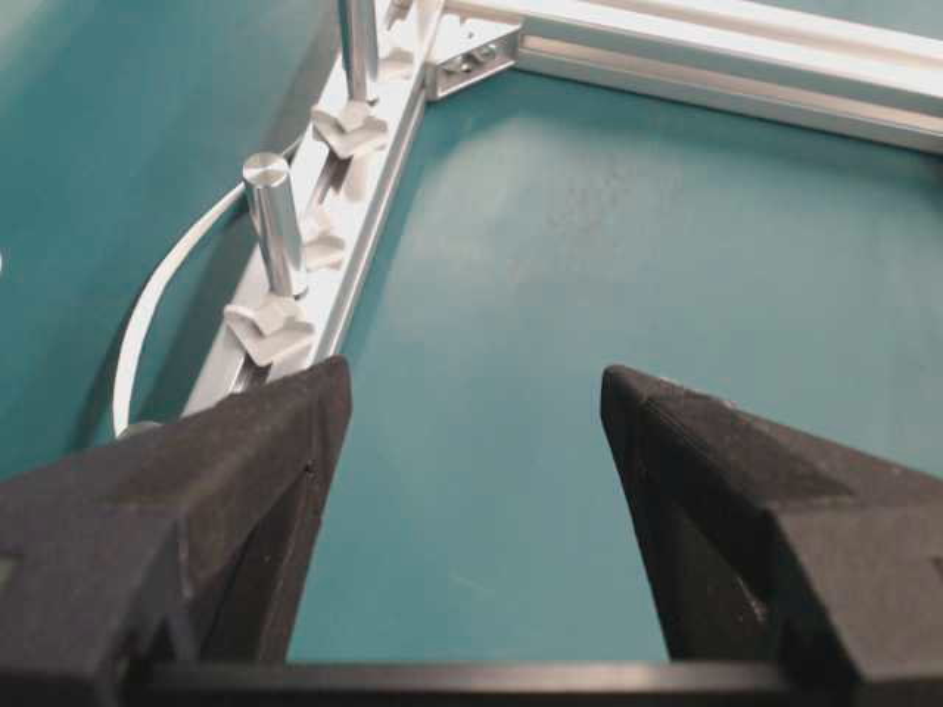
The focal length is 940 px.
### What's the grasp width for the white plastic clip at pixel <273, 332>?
2.0 cm.

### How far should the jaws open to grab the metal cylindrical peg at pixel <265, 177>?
1.1 cm.

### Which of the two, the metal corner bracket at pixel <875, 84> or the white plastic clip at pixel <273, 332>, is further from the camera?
The metal corner bracket.

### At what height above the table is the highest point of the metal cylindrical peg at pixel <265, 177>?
8.5 cm.

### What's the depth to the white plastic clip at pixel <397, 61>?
32.9 cm.

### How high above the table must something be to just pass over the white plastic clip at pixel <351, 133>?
3.7 cm.

